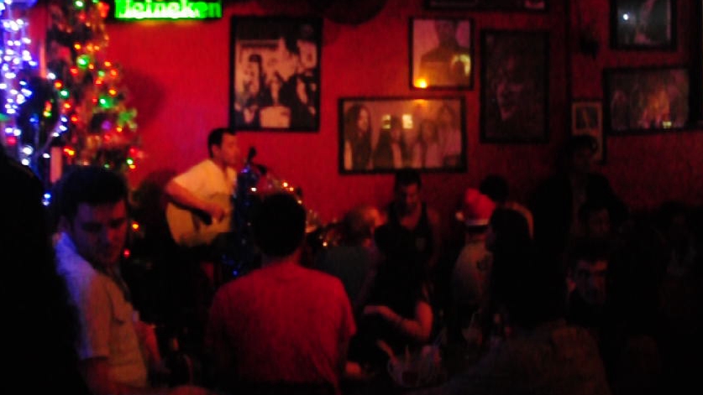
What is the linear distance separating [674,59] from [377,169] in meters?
2.47

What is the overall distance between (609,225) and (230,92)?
2974 millimetres

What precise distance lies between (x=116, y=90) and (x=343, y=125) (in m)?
1.84

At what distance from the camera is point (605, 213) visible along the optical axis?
5.65 m

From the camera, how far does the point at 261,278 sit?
3031 millimetres

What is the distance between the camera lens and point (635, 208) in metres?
7.71

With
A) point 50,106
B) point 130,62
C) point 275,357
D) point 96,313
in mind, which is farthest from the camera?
point 130,62

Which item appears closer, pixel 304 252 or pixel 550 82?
pixel 304 252

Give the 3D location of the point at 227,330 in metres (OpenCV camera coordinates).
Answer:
(-0.36, 0.39, 2.99)

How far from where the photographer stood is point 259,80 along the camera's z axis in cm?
732

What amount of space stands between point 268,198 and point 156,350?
1.95 feet

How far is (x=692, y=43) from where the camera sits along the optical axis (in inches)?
304

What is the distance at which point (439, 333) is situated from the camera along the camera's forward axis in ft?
13.2

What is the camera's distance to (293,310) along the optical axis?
2986 mm

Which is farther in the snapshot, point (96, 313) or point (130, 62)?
point (130, 62)

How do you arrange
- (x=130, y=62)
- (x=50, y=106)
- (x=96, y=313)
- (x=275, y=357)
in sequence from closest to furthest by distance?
(x=96, y=313)
(x=275, y=357)
(x=50, y=106)
(x=130, y=62)

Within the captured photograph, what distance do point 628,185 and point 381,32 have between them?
2218mm

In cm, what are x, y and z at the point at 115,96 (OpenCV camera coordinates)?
(-143, -61, 617)

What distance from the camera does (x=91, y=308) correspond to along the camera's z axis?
242cm

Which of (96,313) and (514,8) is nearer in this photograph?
(96,313)

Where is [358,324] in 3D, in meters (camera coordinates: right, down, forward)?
(0.03, 0.51, 4.05)

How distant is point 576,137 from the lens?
7.03 meters

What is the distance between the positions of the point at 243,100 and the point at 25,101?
238cm
